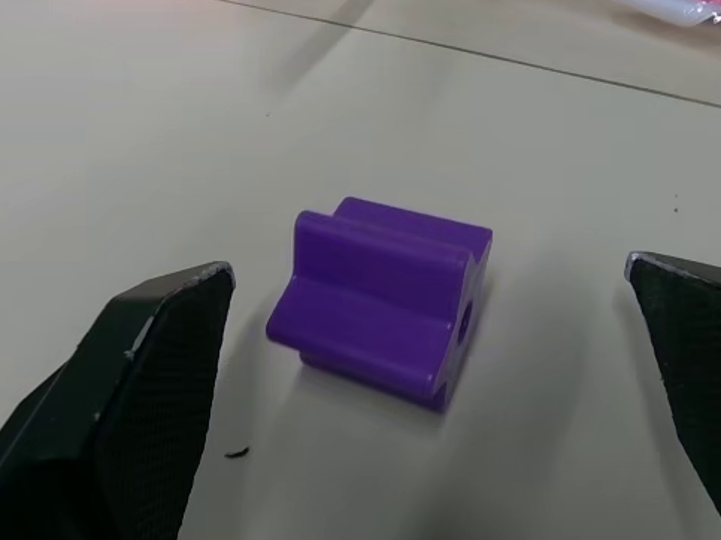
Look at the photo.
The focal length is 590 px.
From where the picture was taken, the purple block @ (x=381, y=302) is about 9.7cm away.
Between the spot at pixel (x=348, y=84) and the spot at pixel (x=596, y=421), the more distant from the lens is the spot at pixel (x=348, y=84).
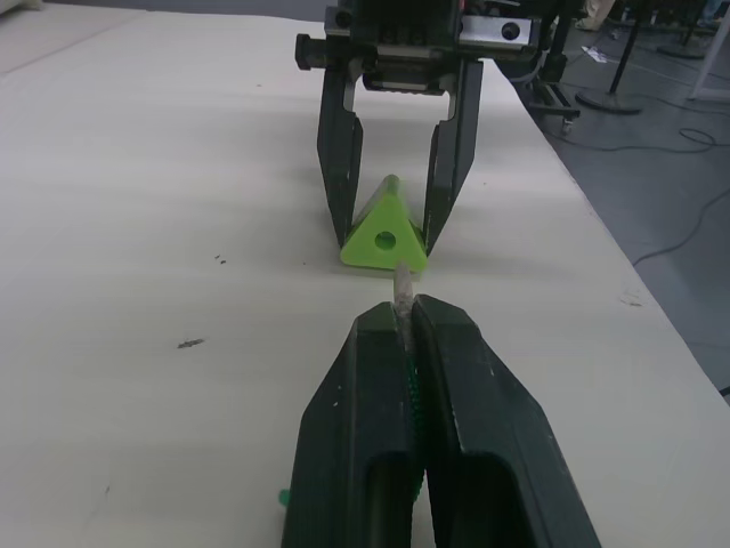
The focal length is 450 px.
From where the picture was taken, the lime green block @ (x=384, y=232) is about 17.0cm away.
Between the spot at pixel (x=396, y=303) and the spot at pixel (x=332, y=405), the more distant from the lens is the spot at pixel (x=396, y=303).
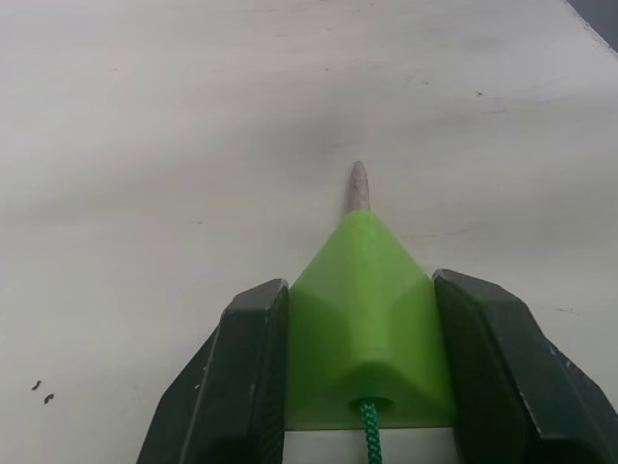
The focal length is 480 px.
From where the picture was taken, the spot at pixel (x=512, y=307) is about 7.2cm away.
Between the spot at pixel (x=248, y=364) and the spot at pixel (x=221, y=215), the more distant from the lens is the spot at pixel (x=221, y=215).
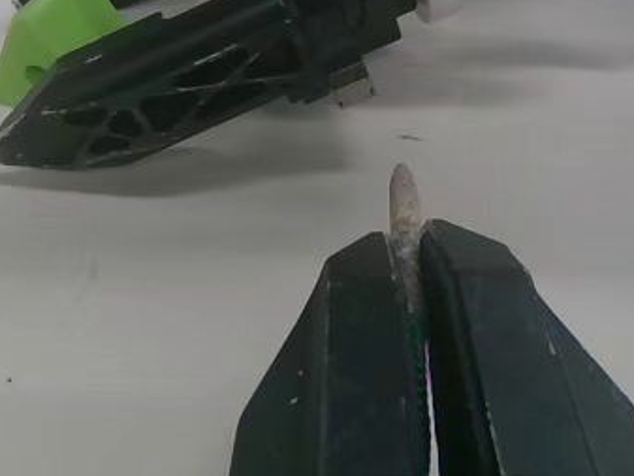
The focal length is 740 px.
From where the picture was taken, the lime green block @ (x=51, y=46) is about 17.8cm away.
